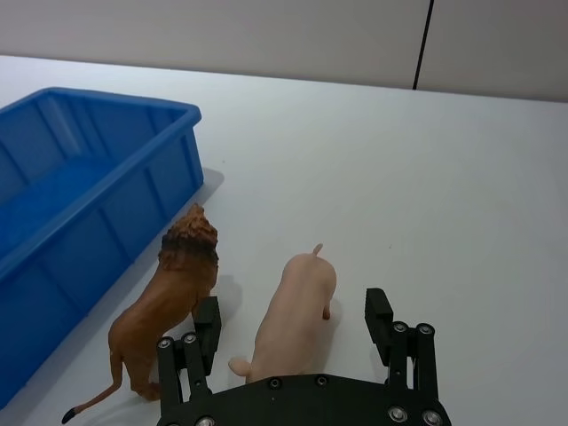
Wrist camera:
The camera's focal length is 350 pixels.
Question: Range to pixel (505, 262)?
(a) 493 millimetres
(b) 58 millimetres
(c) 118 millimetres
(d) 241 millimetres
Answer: (d) 241 millimetres

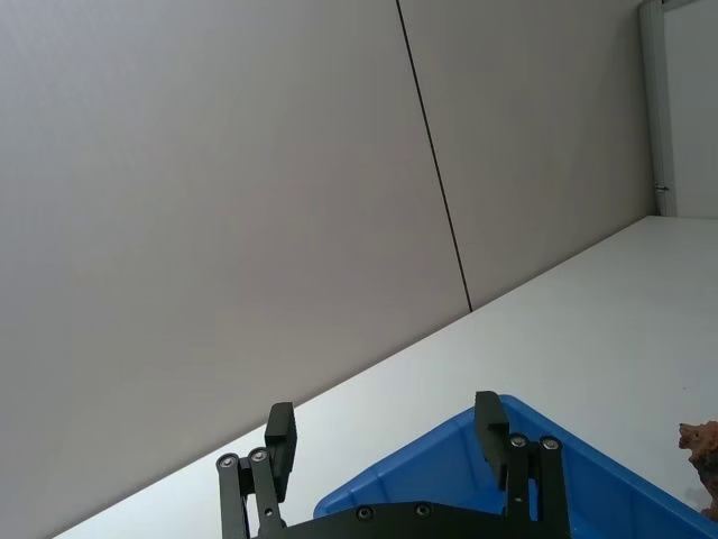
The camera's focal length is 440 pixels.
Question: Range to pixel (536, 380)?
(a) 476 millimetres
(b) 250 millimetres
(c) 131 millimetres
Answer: (a) 476 millimetres

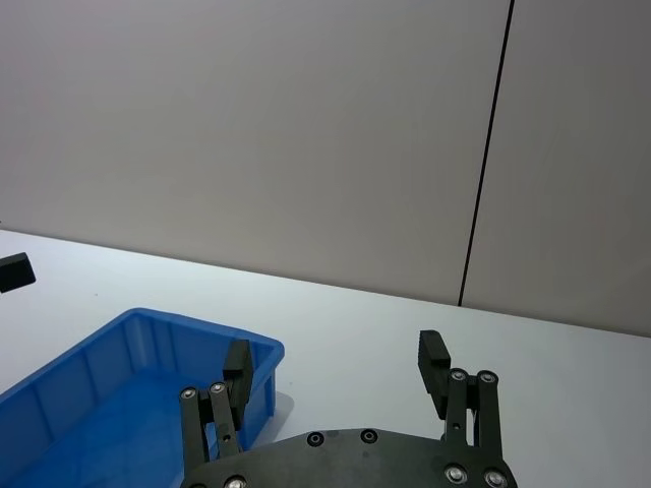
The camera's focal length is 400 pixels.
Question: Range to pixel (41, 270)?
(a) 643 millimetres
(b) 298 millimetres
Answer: (a) 643 millimetres

